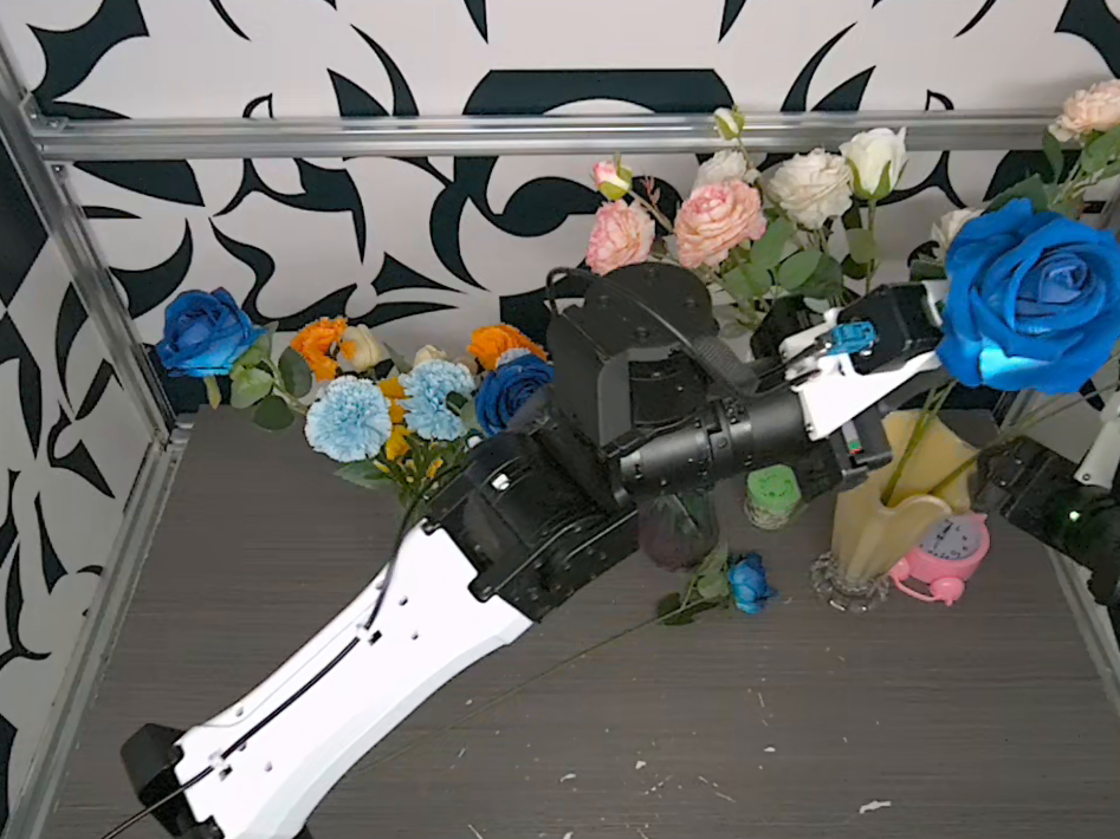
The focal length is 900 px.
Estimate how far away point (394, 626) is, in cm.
42.8
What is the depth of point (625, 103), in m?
0.95
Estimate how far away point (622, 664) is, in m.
1.00
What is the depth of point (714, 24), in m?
0.88
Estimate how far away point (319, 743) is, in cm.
42.1
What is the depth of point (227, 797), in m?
0.42
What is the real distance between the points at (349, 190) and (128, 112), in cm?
23.8
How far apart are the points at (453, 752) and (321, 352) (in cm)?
42.2
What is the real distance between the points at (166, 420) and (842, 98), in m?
0.95
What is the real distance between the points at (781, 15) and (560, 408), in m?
0.66
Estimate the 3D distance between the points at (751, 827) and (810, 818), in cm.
5.9
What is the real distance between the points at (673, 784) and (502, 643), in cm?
54.2
